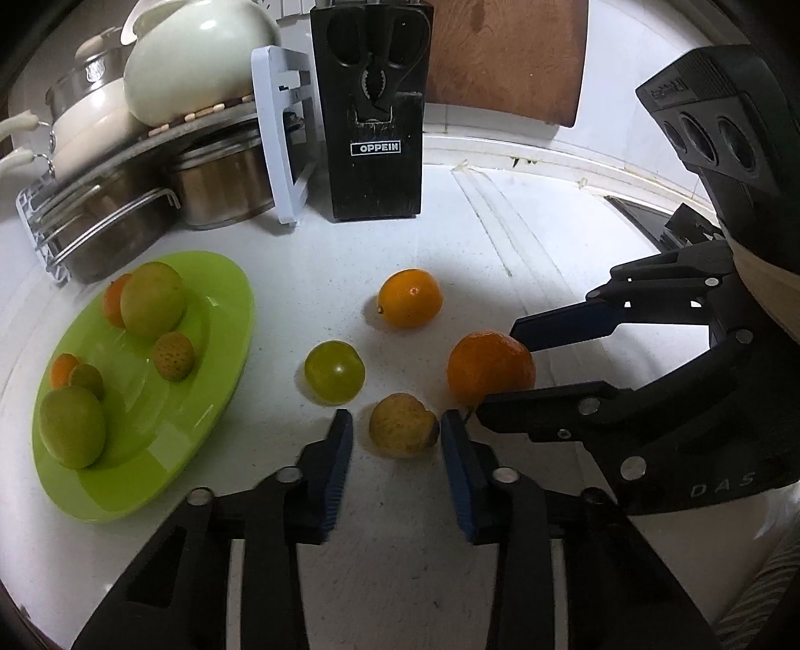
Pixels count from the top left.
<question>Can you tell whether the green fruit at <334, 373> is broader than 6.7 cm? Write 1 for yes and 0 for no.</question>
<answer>0</answer>
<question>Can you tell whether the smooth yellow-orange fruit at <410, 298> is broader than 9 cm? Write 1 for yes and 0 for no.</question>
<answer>0</answer>
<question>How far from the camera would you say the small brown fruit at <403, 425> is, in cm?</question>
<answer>11.8 cm</answer>
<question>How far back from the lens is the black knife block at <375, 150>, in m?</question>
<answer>0.222 m</answer>
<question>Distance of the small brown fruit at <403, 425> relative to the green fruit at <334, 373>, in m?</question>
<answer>0.039 m</answer>
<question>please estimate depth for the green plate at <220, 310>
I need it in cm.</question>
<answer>17.2 cm</answer>
